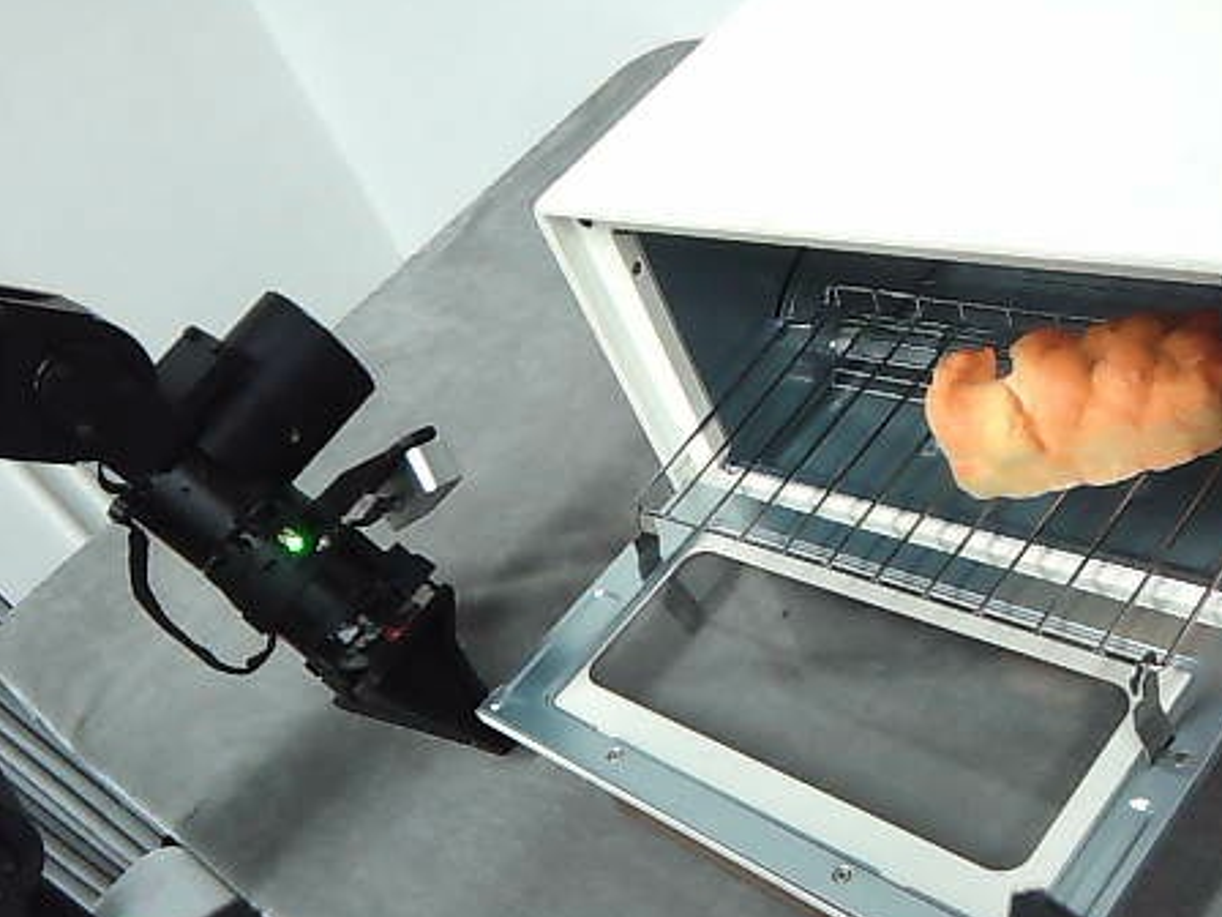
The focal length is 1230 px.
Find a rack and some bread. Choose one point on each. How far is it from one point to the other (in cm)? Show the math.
Rack: pixel (1059, 560), depth: about 48.5 cm
Bread: pixel (1114, 399), depth: about 42.7 cm
Difference across the image: about 5.2 cm
Depth difference = 48.5 - 42.7 = 5.8 cm
Total distance = sqrt(difference across the image^2 + depth difference^2) = sqrt(5.2^2 + 5.8^2) = 7.8 cm
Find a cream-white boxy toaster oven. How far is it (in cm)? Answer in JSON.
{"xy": [920, 700], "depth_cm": 52.9}
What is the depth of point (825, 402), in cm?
63.6
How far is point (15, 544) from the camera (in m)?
1.55
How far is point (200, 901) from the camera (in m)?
0.61
